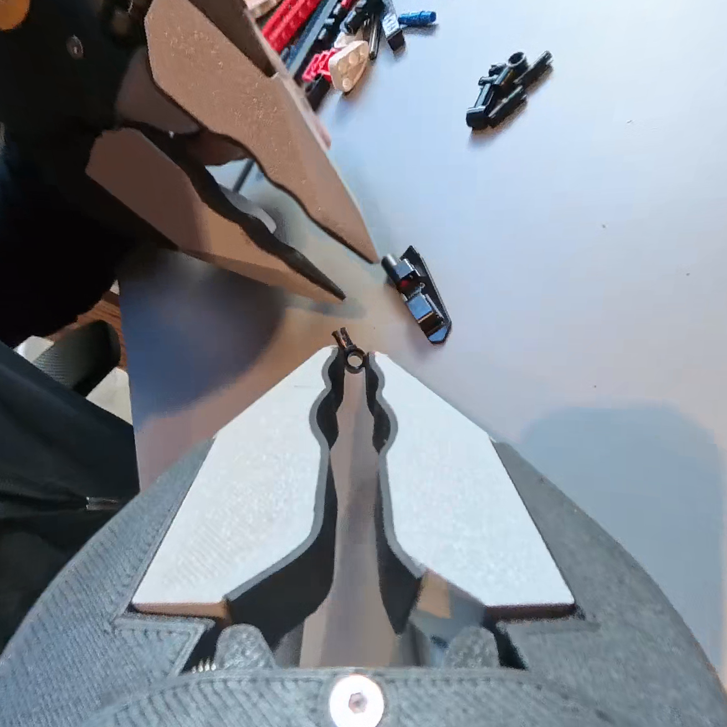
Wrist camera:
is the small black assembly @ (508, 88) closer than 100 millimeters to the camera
No.
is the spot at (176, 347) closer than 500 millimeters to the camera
Yes.
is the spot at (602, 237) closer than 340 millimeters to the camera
Yes.
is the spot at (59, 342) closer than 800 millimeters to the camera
Yes.
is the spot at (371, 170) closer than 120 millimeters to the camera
No.
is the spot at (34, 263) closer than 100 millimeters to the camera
No.
